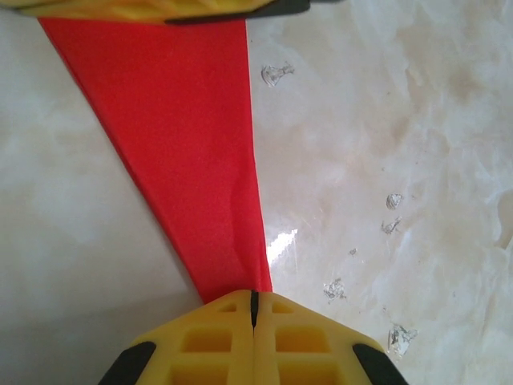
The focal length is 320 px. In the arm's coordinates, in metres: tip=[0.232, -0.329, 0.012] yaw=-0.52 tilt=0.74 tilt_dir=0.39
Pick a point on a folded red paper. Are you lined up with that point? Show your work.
Folded red paper: at (184, 144)
Where the gripper would land if lowered vertically: (248, 307)
Offset right in the picture ≈ -0.021 m
Offset up in the picture ≈ 0.048 m
Picture right, in the arm's axes = (cos(yaw), sin(yaw)) = (cos(-0.52), sin(-0.52)) = (0.868, -0.497)
Picture up, in the arm's axes = (-sin(yaw), cos(yaw)) = (0.497, 0.868)
Move = offset right * picture right + offset up * picture up = -0.021 * (0.868, -0.497) + 0.048 * (0.497, 0.868) = (0.006, 0.052) m
Goal = tip + move = (0.232, -0.329) + (0.006, 0.052) = (0.238, -0.277) m
Distance to move = sqrt(0.006^2 + 0.052^2) = 0.052 m
Lined up (within 0.02 m)? 0.052 >= 0.02, so no
